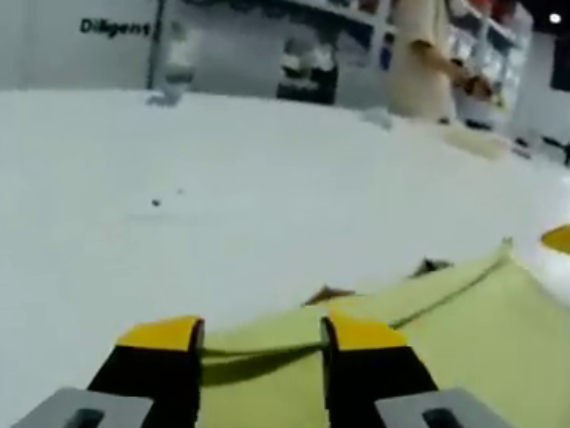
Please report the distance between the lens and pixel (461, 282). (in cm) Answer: 26.6 cm
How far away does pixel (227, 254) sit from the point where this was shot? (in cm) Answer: 26.7 cm
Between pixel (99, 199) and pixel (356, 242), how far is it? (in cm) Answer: 25.6 cm
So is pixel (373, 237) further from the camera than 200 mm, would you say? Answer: Yes
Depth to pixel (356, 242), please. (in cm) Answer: 32.4 cm
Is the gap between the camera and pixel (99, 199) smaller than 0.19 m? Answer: No
